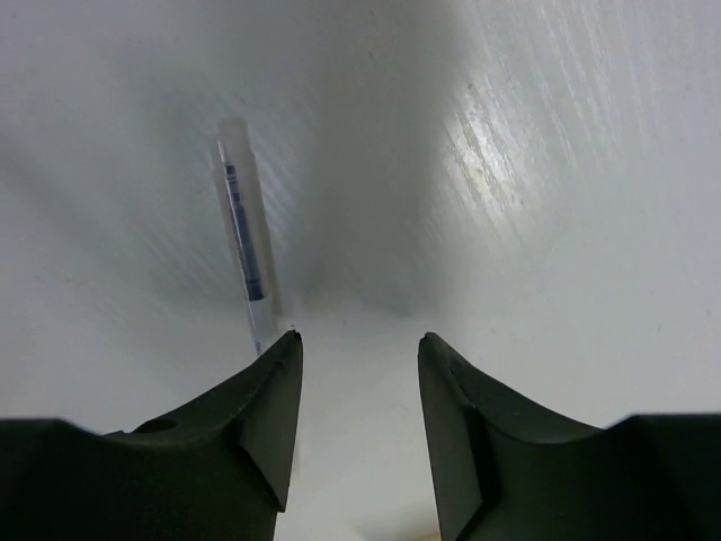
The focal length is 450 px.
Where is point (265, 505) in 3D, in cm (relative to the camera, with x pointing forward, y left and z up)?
(9.2, 2.2, -4.8)

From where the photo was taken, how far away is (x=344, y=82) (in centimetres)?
11.8

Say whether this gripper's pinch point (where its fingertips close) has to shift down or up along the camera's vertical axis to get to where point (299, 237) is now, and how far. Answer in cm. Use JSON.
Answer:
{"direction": "up", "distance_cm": 3.4}

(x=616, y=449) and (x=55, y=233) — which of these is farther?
(x=55, y=233)

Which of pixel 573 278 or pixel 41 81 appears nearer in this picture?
pixel 41 81

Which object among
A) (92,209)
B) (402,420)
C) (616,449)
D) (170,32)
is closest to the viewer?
(616,449)

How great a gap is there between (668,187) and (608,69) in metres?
0.04

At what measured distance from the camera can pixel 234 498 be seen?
0.07 meters

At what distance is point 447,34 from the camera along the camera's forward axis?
0.366 feet

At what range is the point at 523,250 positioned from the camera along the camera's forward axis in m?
0.15

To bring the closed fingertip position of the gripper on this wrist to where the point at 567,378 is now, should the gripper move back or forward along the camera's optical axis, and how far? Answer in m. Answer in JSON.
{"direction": "forward", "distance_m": 0.030}

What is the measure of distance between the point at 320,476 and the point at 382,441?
40 mm

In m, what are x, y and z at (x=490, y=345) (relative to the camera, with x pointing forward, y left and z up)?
(0.169, -0.046, -0.026)

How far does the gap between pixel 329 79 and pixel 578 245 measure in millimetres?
94

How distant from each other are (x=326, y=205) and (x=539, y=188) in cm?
6.5

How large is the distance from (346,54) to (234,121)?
0.04 meters

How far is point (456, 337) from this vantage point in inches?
6.56

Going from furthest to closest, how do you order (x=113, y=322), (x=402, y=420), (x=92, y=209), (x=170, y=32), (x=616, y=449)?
(x=402, y=420)
(x=113, y=322)
(x=92, y=209)
(x=170, y=32)
(x=616, y=449)

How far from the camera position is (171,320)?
0.531 feet

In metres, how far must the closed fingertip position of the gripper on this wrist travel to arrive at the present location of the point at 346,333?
0.02

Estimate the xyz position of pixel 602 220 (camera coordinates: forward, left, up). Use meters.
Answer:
(0.140, -0.074, 0.018)

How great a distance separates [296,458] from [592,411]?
13.4 cm

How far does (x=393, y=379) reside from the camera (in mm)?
179

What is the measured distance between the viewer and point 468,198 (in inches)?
5.36

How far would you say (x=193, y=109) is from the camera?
12.2 centimetres

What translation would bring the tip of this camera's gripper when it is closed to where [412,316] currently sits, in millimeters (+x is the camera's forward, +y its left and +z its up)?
(12, -19, 7)

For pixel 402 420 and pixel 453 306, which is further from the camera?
pixel 402 420
